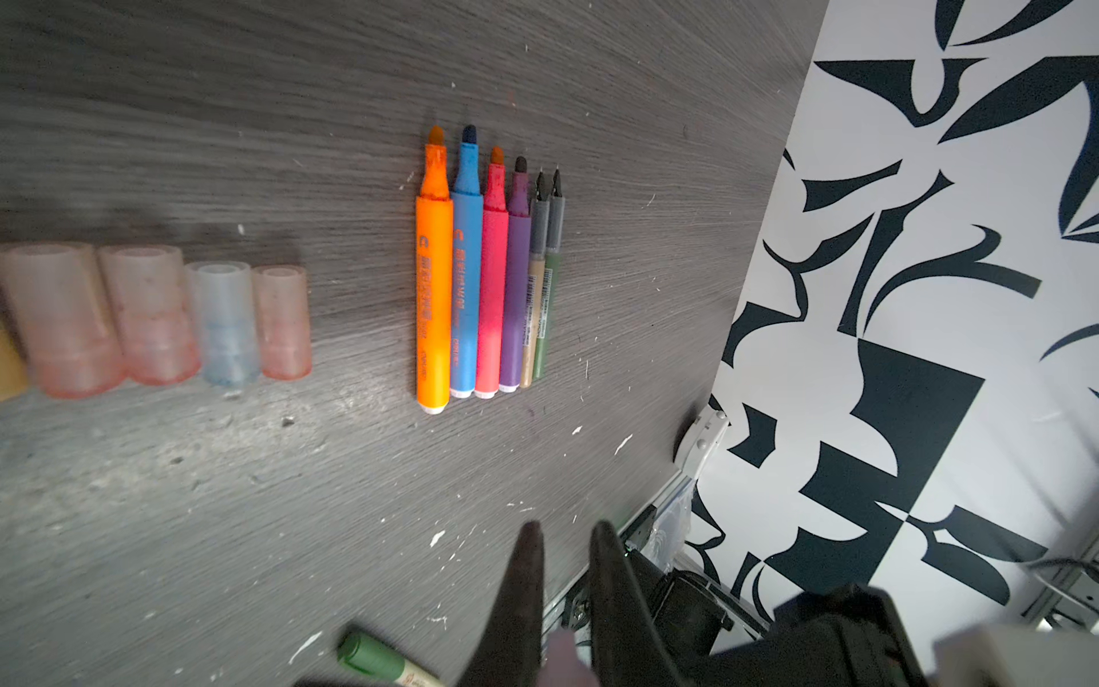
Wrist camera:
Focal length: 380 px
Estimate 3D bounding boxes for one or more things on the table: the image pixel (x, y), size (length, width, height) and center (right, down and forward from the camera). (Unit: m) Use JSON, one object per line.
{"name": "purple marker", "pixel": [516, 287], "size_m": [0.118, 0.012, 0.016], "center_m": [-0.022, -0.032, 0.211]}

